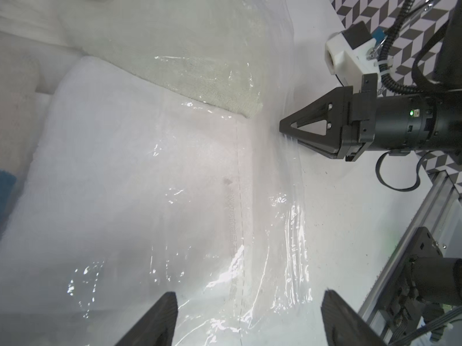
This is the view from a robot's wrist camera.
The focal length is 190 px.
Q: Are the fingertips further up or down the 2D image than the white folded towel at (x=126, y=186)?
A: Down.
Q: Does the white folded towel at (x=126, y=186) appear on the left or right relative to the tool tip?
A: Left.
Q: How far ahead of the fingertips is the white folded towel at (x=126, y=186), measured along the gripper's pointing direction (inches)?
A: 2.9in.
